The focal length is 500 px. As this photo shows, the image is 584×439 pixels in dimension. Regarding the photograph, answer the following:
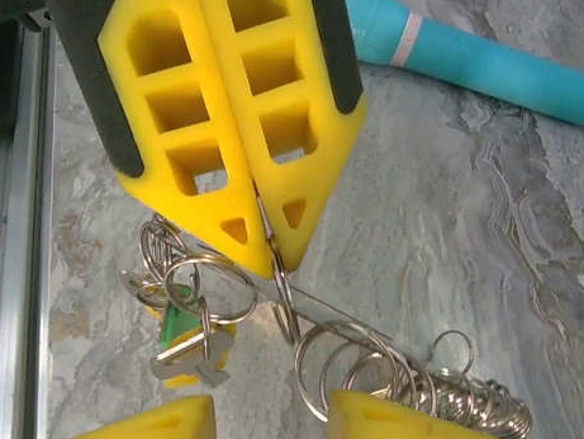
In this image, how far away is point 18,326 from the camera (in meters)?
0.225

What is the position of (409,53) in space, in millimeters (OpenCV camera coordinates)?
(79, -111, 338)

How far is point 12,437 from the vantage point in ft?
0.655

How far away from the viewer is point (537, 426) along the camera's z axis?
236 mm

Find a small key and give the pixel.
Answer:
(193, 357)

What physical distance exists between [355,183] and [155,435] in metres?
0.240

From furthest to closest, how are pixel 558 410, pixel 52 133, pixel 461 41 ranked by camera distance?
1. pixel 461 41
2. pixel 52 133
3. pixel 558 410

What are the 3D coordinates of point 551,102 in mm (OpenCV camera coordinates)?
(173, -78, 338)

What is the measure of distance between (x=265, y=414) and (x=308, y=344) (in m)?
0.037

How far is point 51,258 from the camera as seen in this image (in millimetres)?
245

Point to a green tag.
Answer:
(171,321)

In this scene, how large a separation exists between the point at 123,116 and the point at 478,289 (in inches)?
9.13

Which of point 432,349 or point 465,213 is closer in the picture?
point 432,349

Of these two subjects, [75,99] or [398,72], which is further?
[398,72]

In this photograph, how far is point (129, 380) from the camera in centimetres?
21.9

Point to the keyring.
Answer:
(285,297)

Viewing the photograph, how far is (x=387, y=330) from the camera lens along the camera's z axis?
251 millimetres

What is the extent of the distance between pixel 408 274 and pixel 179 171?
197 millimetres

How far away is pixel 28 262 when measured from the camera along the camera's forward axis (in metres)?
0.244

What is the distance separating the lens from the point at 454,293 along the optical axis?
10.56 inches
